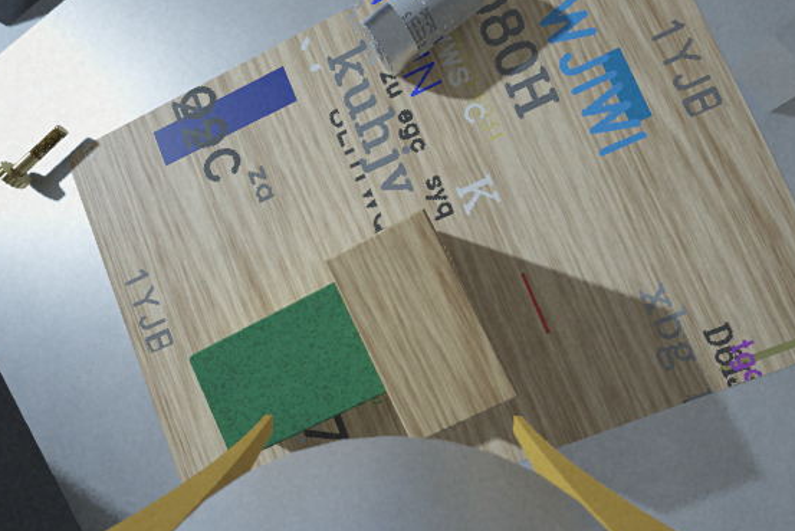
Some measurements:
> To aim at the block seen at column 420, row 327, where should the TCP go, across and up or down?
12 millimeters right / 25 millimeters up
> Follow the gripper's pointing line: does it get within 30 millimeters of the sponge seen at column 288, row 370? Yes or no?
no
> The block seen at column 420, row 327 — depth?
194 millimeters
